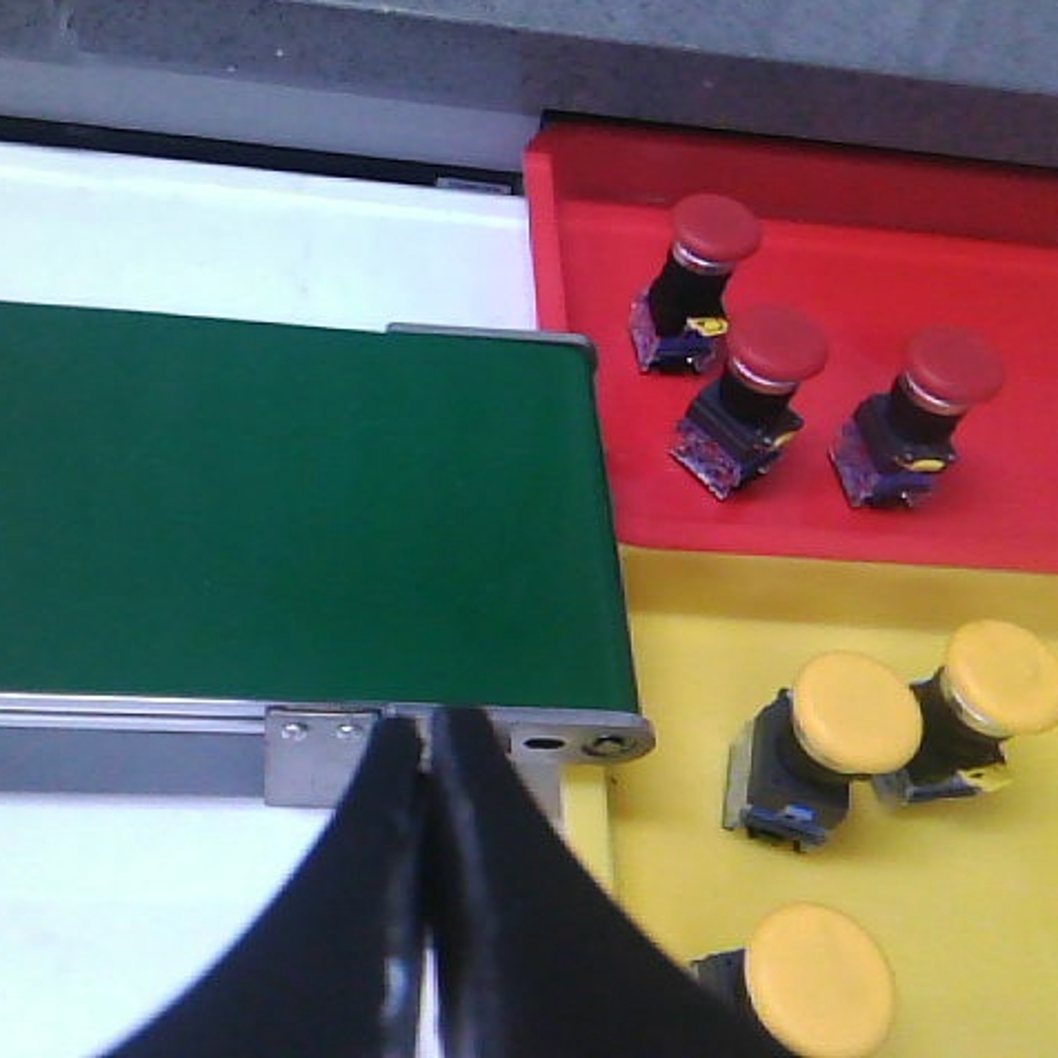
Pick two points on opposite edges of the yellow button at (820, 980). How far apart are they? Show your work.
Actual span ≈ 3.7 cm
Edge pixels: (745, 980), (892, 980)
Span in pixels = 892 − 745 = 147 px
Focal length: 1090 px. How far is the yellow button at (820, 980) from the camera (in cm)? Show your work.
Distance = focal length × actual span ÷ span in pixels = 1090 × 3.7 ÷ 147 = 27.4 cm
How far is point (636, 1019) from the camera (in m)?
0.063
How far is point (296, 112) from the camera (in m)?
0.533
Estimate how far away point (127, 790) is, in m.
0.354
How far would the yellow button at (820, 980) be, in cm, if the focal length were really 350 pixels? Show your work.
Distance = focal length × actual span ÷ span in pixels = 350 × 3.7 ÷ 147 = 8.8 cm
